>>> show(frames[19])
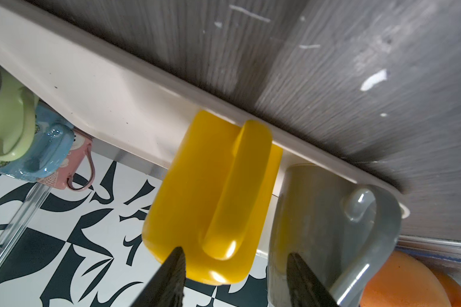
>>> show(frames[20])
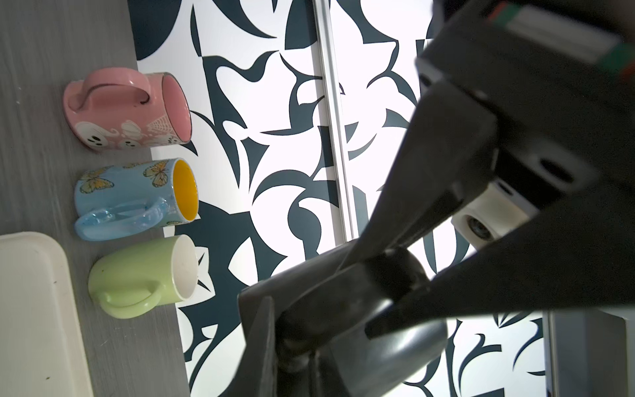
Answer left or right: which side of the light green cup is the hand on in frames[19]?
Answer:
right
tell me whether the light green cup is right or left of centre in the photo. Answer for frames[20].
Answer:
left
